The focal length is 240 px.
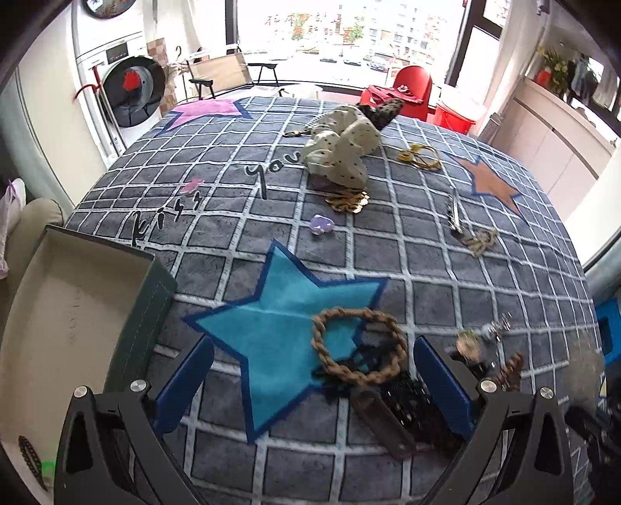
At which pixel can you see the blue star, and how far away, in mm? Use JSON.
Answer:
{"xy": [280, 322], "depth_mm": 146}

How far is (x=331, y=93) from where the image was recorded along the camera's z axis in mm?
1518

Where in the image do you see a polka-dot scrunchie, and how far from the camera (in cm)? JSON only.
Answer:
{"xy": [342, 149], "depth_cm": 18.8}

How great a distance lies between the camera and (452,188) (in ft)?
0.781

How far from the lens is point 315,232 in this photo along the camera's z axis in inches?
7.22

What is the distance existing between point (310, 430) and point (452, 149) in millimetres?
407

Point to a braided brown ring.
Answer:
[358,345]

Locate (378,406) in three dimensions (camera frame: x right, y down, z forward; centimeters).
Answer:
(3.7, 8.1, 11.7)

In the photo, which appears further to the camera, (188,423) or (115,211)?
(115,211)

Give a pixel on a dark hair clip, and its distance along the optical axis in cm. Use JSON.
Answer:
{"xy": [382, 421], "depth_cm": 11.3}

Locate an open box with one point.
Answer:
(78,310)

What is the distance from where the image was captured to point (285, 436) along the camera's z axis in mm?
108

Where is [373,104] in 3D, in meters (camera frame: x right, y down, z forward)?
(0.376, -1.005, 1.217)

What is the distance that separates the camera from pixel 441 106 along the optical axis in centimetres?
123.1

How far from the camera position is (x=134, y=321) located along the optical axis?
0.355 ft

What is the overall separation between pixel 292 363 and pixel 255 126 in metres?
0.301

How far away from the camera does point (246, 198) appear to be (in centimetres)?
20.2

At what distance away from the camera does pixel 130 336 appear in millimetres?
105

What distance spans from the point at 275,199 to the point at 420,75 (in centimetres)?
162.1

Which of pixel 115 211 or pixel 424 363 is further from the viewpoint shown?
pixel 115 211

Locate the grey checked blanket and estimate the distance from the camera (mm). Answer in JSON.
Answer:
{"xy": [388, 253], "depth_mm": 180}

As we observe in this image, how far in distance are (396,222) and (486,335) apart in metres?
0.123
